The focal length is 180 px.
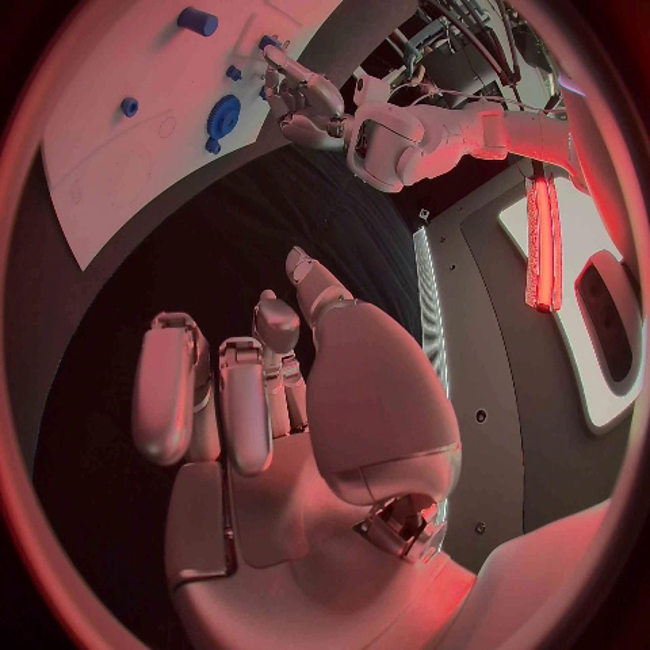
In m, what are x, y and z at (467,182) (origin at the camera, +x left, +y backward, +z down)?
(-2.396, -2.034, -1.858)

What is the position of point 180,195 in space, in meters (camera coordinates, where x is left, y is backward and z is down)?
(0.250, -0.239, -0.186)

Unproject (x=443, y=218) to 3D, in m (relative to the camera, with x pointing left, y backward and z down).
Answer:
(-2.001, -2.378, -1.384)

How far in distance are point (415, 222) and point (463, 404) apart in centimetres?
256.5

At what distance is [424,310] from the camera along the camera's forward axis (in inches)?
73.50

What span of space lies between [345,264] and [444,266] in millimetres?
1700

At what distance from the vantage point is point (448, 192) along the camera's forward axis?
2258 millimetres

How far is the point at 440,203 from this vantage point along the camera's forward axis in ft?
7.890

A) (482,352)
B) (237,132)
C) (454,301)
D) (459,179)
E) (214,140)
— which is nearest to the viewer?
(214,140)

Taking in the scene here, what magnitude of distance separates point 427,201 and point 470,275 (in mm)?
1551

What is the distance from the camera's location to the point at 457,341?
135.8 cm

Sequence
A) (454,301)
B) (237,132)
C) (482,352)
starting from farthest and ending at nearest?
(454,301) > (482,352) > (237,132)

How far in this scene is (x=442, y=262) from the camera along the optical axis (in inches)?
78.21

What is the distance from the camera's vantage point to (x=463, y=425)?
98.7 centimetres

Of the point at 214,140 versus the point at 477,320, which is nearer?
the point at 214,140

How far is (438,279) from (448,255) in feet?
1.156

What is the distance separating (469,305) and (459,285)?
28.9cm

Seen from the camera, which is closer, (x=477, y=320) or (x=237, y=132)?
(x=237, y=132)

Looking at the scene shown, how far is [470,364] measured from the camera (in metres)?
1.161

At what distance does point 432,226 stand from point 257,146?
310.0cm

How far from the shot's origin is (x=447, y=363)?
1345mm

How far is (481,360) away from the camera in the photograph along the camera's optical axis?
3.588 feet
